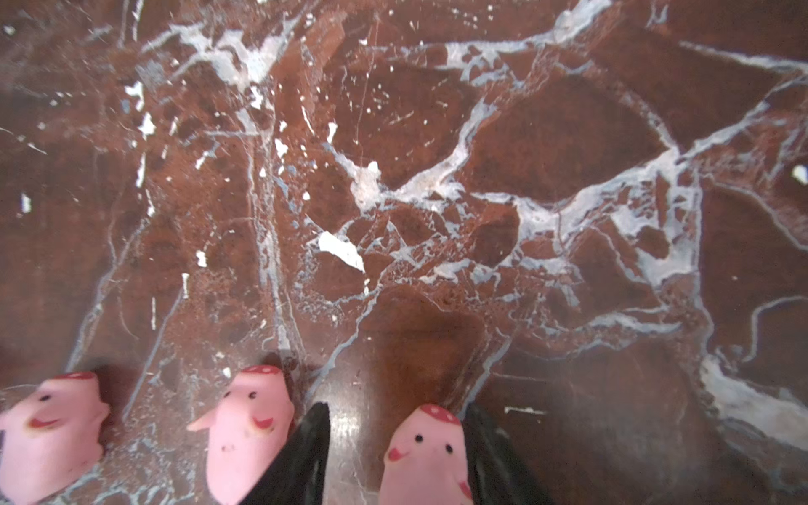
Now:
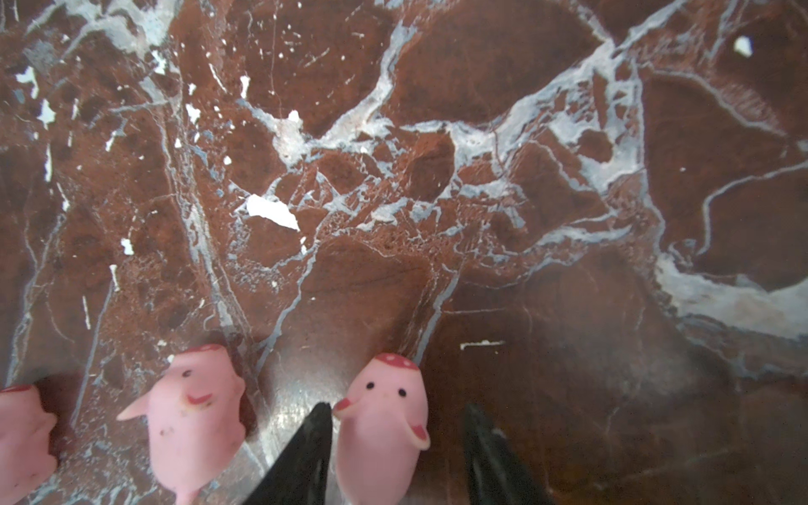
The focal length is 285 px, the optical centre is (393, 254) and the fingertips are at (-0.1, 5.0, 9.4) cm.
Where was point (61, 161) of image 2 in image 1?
[153, 171]
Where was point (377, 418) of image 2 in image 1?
[426, 473]
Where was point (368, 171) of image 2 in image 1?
[436, 228]
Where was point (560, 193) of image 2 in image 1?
[615, 280]
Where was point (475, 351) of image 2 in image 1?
[518, 416]
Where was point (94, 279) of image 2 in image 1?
[165, 283]
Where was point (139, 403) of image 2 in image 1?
[206, 416]
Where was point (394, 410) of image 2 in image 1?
[441, 466]
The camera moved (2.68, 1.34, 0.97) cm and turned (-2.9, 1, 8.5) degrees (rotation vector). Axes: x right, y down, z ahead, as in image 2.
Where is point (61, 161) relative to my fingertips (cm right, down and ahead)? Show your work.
Match in image 1: (153, 171)
Lens distortion: small
Corrected for the turn = (153, 171) rotated by (2.9, -1, -8.5) degrees = (130, 192)
Shift in x = 130 - 61 = 69 px
Pixels from centre = 130 - 393 = -263 px
Depth = (focal length · move right - pixels from centre · move ahead) / shift = (285 · 2.68 - (-263) · 0.97) / 69 = (763.8 - (-255.11)) / 69 = 1018.91 / 69 = 14.8 cm
Right of the camera ≈ -17.3 cm
Down from the camera ≈ -4.5 cm
From the fingertips = (right, down, depth) - fingertips = (-17.3, -4.5, 14.8) - (-0.1, 5.0, 9.4) = (-17.2, -9.5, 5.4) cm
If I closed now, would that point be between the fingertips? no
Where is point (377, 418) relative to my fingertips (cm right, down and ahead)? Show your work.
Match in image 1: (426, 473)
Lens distortion: small
Corrected for the turn = (426, 473) rotated by (2.9, -1, -8.5) degrees = (450, 444)
Shift in x = 450 - 377 = 73 px
Pixels from centre = 450 - 393 = 57 px
Depth = (focal length · move right - pixels from centre · move ahead) / shift = (285 · 2.68 - 57 · 0.97) / 73 = (763.8 - 55.29) / 73 = 708.51 / 73 = 9.7 cm
Right of the camera ≈ -0.5 cm
Down from the camera ≈ 5.2 cm
From the fingertips = (right, down, depth) - fingertips = (-0.5, 5.2, 9.7) - (-0.1, 5.0, 9.4) = (-0.4, 0.2, 0.3) cm
If I closed now, would that point be between the fingertips? yes
